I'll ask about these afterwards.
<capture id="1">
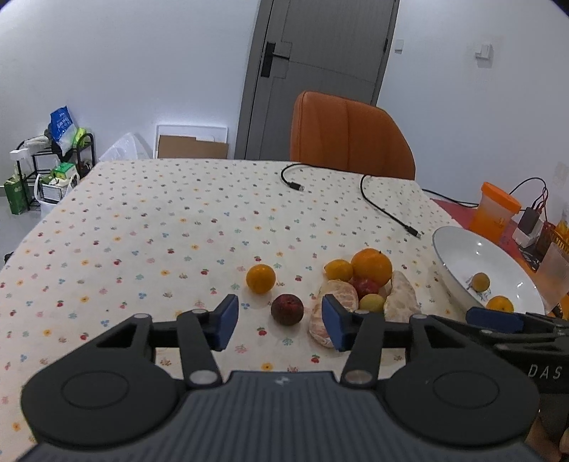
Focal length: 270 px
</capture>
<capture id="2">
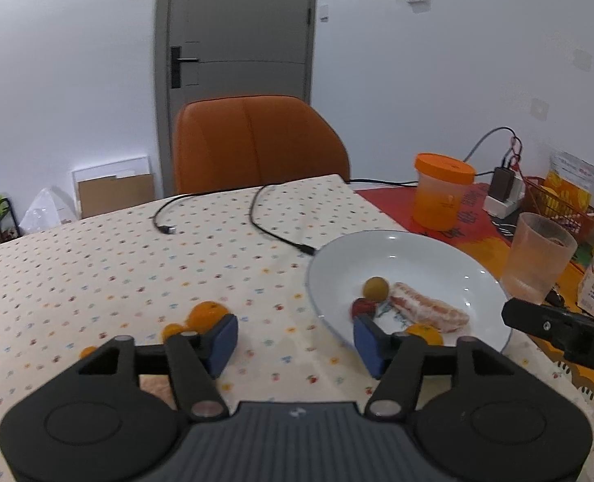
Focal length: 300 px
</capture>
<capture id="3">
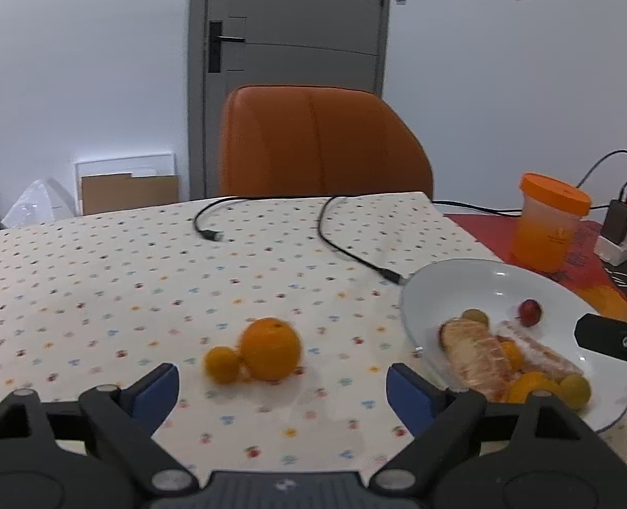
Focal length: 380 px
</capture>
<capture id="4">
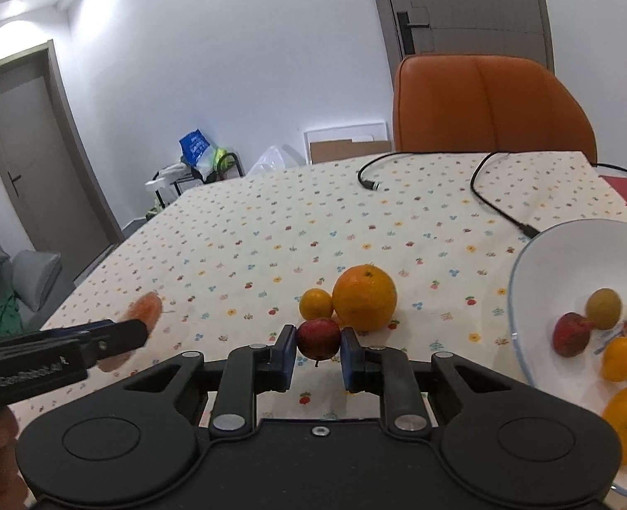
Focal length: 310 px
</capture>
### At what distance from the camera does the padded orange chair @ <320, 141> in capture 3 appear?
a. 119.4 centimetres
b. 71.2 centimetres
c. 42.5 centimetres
b

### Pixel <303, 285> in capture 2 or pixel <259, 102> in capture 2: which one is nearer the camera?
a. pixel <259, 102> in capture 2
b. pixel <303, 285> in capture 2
b

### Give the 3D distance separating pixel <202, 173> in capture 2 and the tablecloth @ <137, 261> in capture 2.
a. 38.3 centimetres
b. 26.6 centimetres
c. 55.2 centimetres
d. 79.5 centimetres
b

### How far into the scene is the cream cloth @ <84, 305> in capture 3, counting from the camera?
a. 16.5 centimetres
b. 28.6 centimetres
b

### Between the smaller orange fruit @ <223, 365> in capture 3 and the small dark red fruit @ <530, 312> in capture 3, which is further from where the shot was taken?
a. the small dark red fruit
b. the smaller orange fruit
a

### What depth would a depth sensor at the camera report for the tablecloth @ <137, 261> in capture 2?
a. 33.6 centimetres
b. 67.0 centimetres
a

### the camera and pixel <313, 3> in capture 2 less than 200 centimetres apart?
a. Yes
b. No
a

